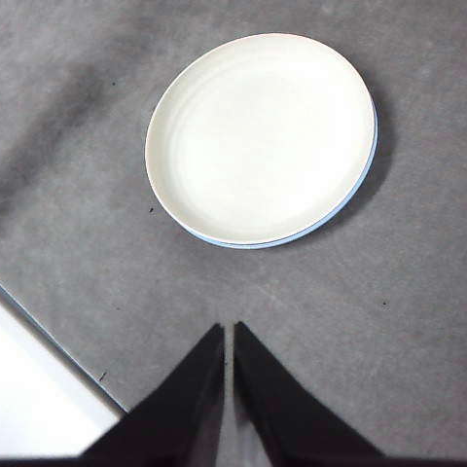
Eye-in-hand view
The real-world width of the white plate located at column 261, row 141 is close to 19.9 centimetres.
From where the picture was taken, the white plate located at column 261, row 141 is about 40.6 centimetres away.
